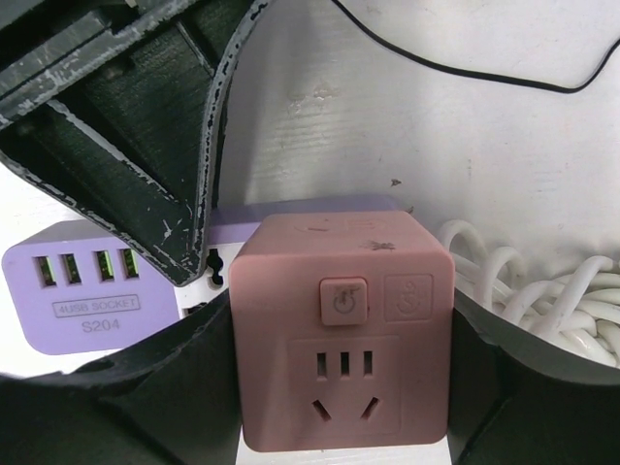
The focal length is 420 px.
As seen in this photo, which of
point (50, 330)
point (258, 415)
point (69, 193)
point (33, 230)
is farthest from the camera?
point (33, 230)

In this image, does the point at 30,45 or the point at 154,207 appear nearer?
the point at 30,45

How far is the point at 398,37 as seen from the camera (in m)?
0.186

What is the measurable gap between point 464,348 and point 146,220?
0.113m

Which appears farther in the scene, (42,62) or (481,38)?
(481,38)

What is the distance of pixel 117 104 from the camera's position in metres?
0.136

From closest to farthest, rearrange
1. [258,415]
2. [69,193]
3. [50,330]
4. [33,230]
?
[258,415]
[69,193]
[50,330]
[33,230]

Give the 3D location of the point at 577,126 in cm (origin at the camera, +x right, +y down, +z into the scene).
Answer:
(12.8, -5.1, 19.0)

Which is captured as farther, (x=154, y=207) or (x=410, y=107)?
(x=410, y=107)

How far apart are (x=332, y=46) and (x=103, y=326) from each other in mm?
155

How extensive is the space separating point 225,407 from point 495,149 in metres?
0.163

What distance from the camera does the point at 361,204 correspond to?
18.8 cm

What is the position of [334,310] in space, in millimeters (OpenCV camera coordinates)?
(6, 19, 106)

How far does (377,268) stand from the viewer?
10.5 centimetres

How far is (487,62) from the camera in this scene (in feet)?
0.613

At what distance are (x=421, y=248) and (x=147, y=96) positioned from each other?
0.314ft

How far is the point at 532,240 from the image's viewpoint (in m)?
0.201

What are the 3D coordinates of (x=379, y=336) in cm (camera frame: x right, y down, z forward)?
(1.8, 2.7, 10.8)

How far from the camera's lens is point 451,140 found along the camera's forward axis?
194mm

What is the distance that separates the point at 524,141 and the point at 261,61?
5.06 inches

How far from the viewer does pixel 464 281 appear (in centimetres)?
19.1

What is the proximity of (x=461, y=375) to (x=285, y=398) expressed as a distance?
0.151 feet

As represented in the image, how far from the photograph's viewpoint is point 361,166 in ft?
0.650
